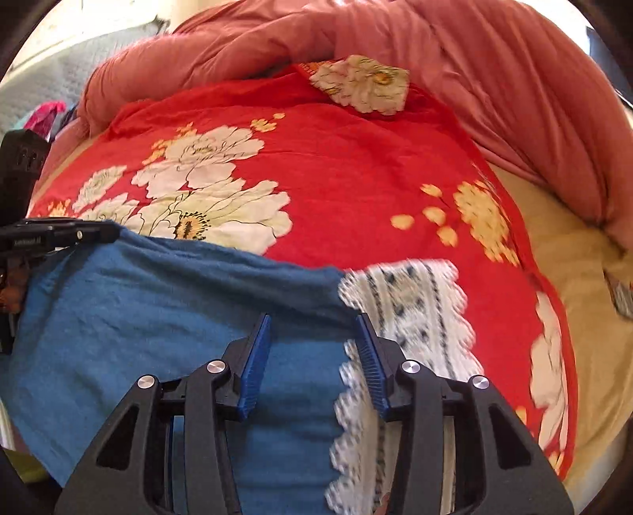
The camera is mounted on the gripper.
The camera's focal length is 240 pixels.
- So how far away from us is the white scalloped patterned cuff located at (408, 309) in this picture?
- Approximately 10.8 centimetres.
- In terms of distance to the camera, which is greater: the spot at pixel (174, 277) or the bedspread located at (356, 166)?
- The bedspread located at (356, 166).
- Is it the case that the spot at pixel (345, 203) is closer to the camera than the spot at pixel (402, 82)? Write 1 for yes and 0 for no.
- 1
